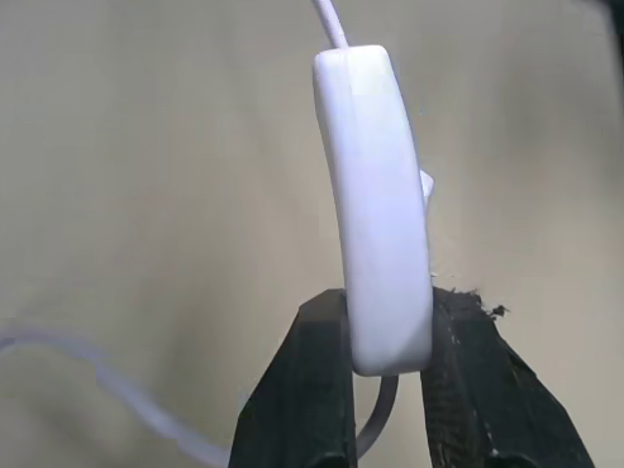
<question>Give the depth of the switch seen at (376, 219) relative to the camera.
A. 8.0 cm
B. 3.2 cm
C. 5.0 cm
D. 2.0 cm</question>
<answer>A. 8.0 cm</answer>
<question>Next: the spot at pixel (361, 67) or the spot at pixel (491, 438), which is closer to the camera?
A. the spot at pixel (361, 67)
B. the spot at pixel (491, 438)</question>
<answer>B. the spot at pixel (491, 438)</answer>
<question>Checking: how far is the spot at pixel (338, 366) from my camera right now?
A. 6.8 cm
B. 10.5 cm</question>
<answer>A. 6.8 cm</answer>
